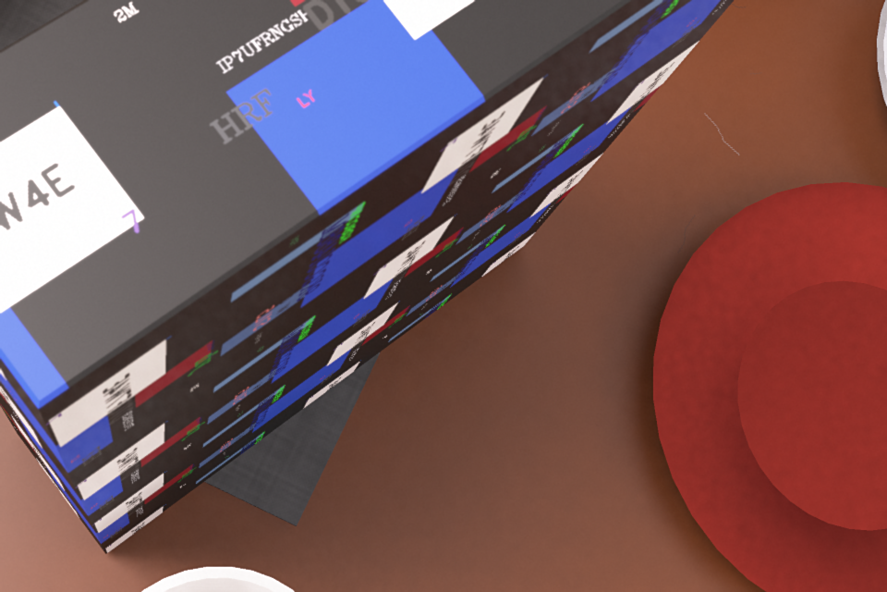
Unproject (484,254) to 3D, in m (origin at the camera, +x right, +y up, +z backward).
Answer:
(0.014, 0.014, -0.475)

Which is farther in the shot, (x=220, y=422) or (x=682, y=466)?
(x=682, y=466)

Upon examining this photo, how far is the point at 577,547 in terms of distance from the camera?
524 mm

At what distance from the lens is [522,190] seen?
39.0cm

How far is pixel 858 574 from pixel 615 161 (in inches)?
7.21

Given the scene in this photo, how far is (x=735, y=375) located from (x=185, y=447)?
0.812 feet

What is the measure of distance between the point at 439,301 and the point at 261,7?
0.275 meters

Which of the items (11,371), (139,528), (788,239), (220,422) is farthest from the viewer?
(788,239)

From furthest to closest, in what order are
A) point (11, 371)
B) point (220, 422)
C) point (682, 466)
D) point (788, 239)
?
point (788, 239) > point (682, 466) > point (220, 422) > point (11, 371)

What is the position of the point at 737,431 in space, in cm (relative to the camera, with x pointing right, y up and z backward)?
(11.2, -5.2, -54.2)

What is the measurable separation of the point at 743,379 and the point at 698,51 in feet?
0.455

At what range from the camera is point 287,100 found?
0.237m

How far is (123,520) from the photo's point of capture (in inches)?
17.07

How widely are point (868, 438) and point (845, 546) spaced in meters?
0.044

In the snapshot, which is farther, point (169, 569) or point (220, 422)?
point (169, 569)

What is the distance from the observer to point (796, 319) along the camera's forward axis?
56.0 centimetres

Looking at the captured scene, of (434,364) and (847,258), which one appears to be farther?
(847,258)

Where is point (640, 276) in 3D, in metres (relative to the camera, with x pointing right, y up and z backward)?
(0.077, 0.008, -0.556)

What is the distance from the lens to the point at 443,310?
1.762ft

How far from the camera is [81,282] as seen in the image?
22.3cm

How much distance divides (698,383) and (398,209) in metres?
0.281

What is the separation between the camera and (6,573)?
1.588 feet

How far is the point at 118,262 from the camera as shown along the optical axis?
0.225 m
